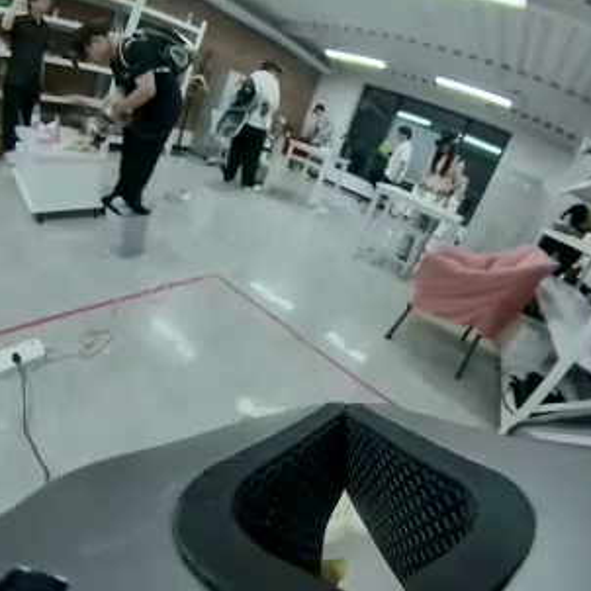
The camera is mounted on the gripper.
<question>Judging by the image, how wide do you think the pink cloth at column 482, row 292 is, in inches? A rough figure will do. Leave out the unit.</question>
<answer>26</answer>
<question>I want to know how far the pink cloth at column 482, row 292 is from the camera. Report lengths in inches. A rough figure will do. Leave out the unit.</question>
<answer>58</answer>
